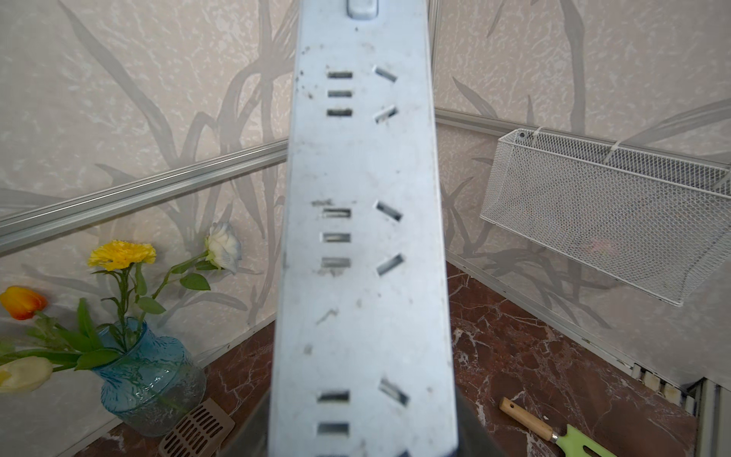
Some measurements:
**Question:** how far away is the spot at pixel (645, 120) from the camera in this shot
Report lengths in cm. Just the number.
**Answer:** 44.3

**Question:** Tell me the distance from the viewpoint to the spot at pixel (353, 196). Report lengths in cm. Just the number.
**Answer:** 7.3

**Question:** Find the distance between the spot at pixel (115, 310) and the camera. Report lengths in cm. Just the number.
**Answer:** 44.3

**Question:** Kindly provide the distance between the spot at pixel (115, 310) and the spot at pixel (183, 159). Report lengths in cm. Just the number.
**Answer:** 27.4

